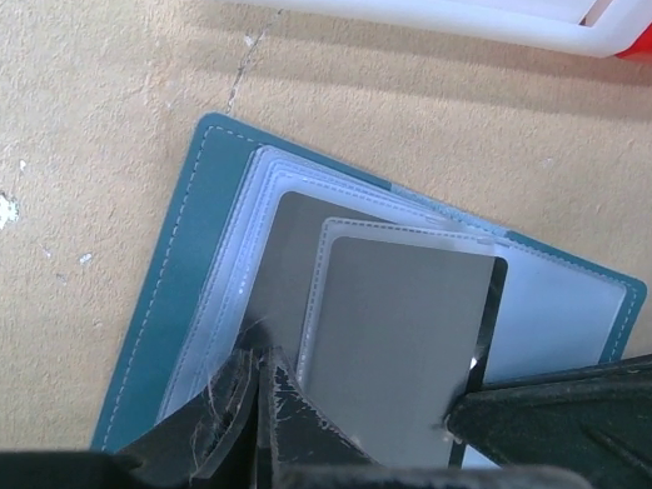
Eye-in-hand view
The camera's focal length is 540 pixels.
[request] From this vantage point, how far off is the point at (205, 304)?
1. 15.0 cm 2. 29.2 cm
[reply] 1
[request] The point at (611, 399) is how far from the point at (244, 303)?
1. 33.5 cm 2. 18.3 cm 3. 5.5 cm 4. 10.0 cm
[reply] 4
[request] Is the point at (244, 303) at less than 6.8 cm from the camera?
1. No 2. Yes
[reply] 1
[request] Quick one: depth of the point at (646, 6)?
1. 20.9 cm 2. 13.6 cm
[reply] 2
